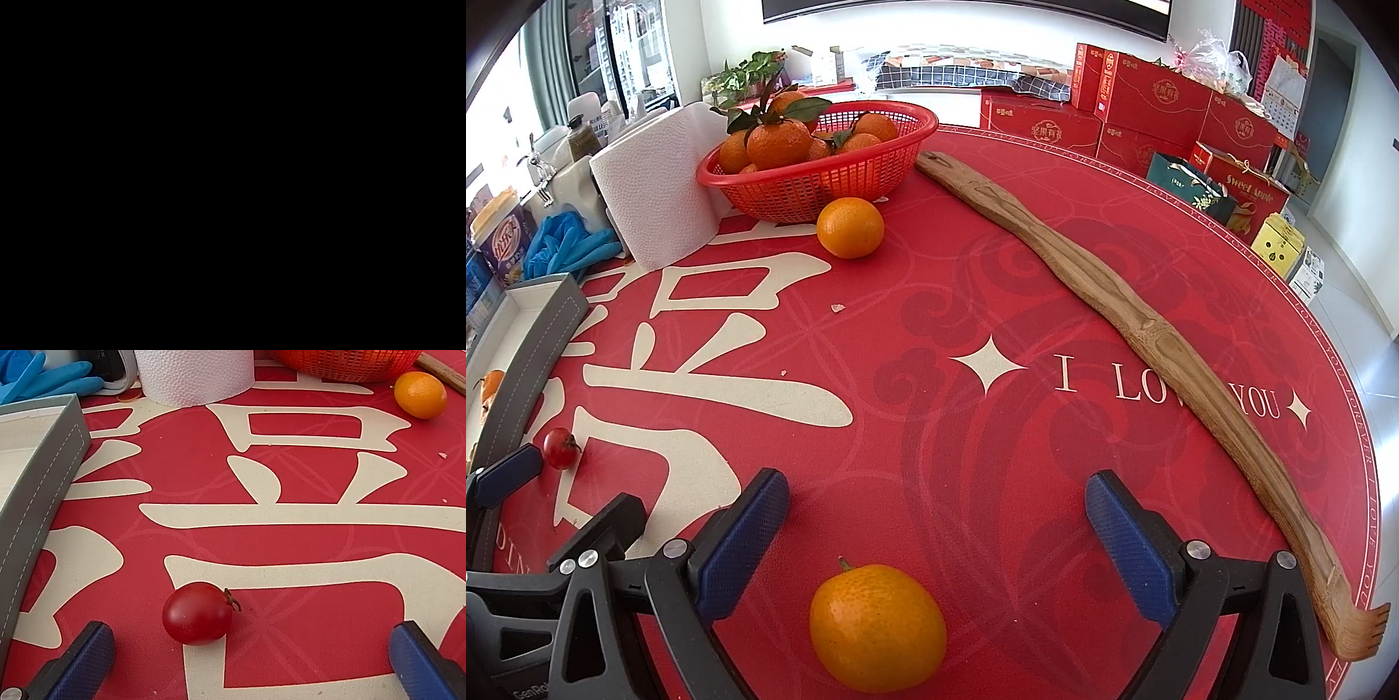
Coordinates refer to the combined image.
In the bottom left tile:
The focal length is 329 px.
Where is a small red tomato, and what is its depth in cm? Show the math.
Location: (198, 614)
Opposite edges: (170, 596), (227, 630)
Apparent size = √((227 - 170)² + (630 - 596)²) = 66 px
Physical size ≈ 2.2 cm
Depth = focal length · physical size / apparent size = 329 · 2.2 / 66 = 11.0 cm
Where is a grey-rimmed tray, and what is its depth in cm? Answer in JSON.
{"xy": [9, 537], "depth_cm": 10.6}
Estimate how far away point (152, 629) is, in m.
0.115
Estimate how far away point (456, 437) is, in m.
0.189
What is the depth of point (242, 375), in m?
0.199
